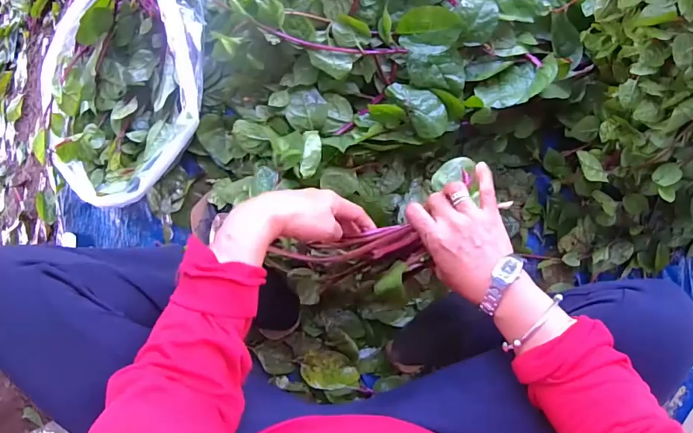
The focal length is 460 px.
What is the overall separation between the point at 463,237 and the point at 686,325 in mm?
241

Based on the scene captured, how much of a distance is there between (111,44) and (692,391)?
104.1 cm

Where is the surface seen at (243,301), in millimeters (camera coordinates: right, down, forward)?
(-91, 76, 394)

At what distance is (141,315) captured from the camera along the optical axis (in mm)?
437

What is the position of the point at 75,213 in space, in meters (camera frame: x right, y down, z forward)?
(-0.495, 0.012, 0.735)

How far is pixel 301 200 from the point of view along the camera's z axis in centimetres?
44.7

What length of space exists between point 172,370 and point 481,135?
0.56 m

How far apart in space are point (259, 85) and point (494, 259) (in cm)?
42.8

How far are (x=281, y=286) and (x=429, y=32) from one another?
40.9 cm

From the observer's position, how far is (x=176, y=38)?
0.55m

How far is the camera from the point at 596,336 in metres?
0.34

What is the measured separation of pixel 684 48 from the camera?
400mm

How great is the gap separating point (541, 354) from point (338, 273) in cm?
25.3

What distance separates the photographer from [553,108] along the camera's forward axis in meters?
0.66

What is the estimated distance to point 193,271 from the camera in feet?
1.24

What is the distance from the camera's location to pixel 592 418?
1.015 feet

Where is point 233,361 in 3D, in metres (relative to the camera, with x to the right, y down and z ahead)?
(-0.099, 0.127, 0.377)

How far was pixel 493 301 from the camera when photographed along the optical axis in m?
0.39
